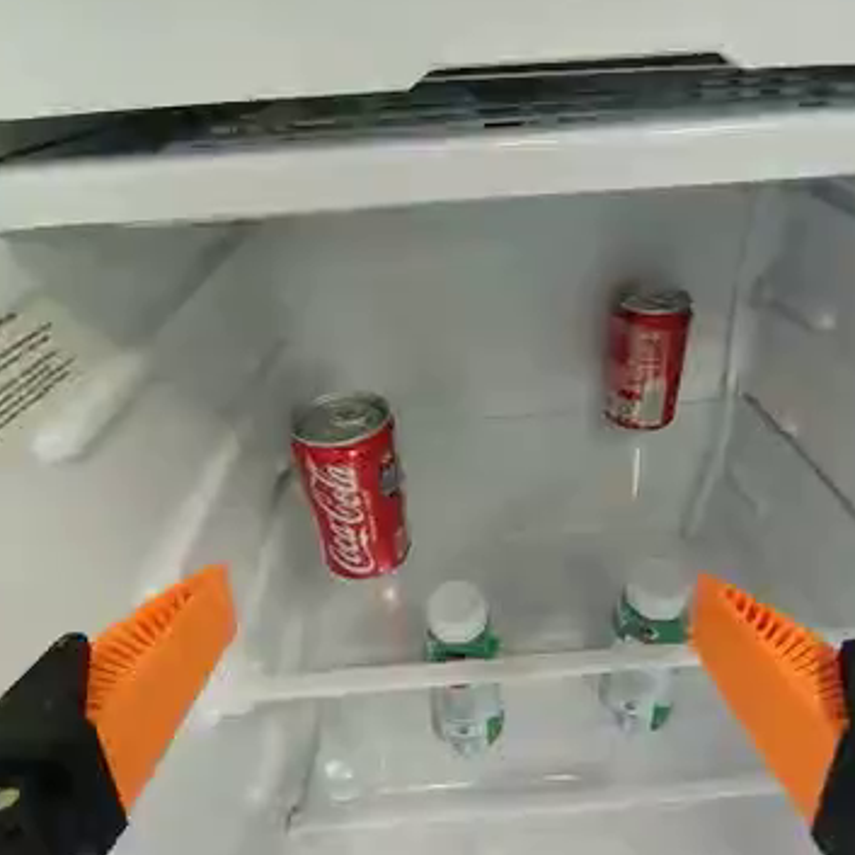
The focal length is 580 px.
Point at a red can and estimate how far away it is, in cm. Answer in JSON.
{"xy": [354, 488], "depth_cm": 31.1}
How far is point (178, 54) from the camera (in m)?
0.136
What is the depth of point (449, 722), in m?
0.411
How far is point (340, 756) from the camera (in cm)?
44.4
